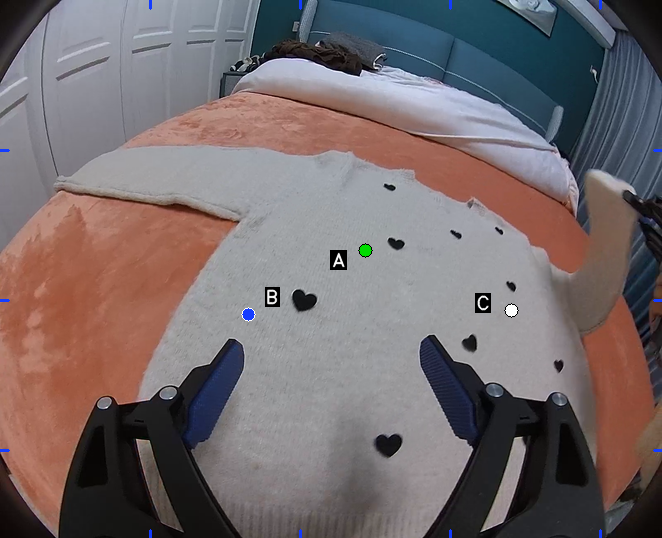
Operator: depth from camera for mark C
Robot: ~24.3 centimetres
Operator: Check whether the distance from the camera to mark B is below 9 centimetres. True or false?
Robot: false
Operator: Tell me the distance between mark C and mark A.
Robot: ~19.2 centimetres
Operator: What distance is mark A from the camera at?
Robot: ~24.9 centimetres
